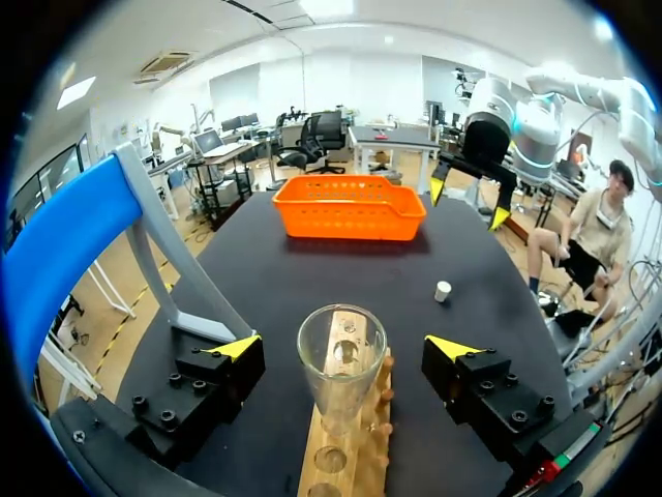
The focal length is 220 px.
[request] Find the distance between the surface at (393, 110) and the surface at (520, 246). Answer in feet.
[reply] 12.9 feet
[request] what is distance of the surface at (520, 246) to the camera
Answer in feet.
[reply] 5.4 feet
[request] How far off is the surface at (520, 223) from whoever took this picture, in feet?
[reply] 6.7 feet
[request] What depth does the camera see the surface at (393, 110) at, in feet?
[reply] 12.9 feet
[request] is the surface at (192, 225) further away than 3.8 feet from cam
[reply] yep
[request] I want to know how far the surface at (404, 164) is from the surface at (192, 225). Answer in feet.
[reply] 11.5 feet
